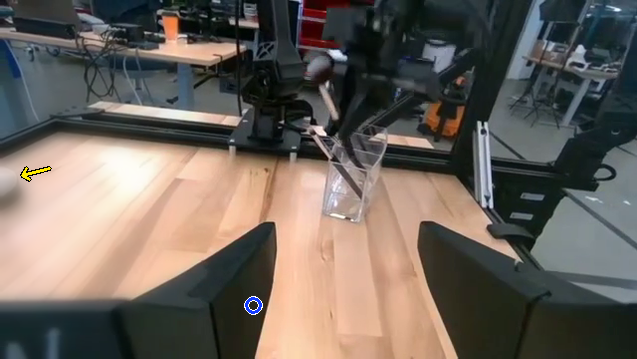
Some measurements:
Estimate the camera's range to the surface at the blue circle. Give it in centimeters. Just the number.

8.2

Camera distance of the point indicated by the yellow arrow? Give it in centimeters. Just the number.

42.7

